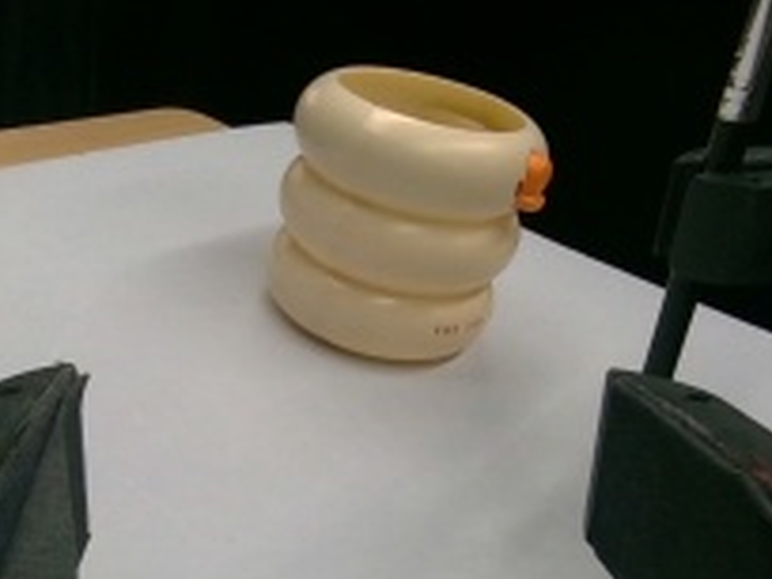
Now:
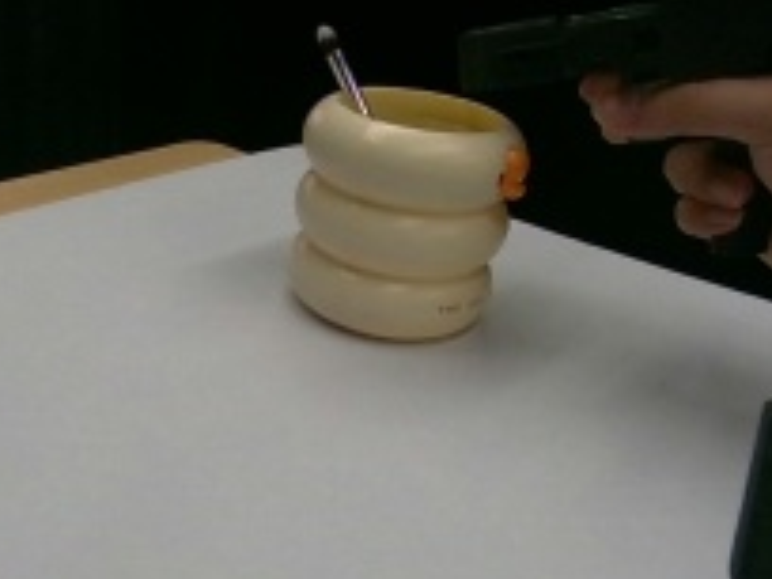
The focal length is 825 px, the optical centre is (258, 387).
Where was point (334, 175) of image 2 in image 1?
[327, 168]
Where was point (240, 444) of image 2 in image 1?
[197, 478]
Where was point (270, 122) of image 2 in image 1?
[256, 94]
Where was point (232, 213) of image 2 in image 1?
[208, 195]
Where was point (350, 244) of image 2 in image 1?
[339, 248]
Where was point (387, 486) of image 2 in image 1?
[365, 541]
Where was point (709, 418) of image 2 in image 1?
hidden
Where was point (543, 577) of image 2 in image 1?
out of view
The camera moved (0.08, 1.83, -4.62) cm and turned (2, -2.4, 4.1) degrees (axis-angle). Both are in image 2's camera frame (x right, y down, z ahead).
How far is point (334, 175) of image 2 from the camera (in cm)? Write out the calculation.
Match in image 1: (327, 168)
Lens distortion: small
Without the rotation = (327, 168) rotated by (-2, 2.4, -4.1) degrees = (346, 192)
Shift in y = 192 - 175 = 17 px
Pixels from centre = 192 - 387 = -195 px
Depth = (focal length × move down - pixels from centre × move ahead) / shift = (825 × 1.83 - (-195) × (-4.62)) / 17 = (1509.75 - 900.9) / 17 = 608.85 / 17 = 35.8 cm
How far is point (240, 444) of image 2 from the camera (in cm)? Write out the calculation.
Match in image 1: (197, 478)
Lens distortion: small
Without the rotation = (197, 478) rotated by (-2, 2.4, -4.1) degrees = (239, 510)
Shift in y = 510 - 444 = 66 px
Pixels from centre = 510 - 387 = 123 px
Depth = (focal length × move down - pixels from centre × move ahead) / shift = (825 × 1.83 - 123 × (-4.62)) / 66 = (1509.75 - (-568.26)) / 66 = 2078.01 / 66 = 31.5 cm
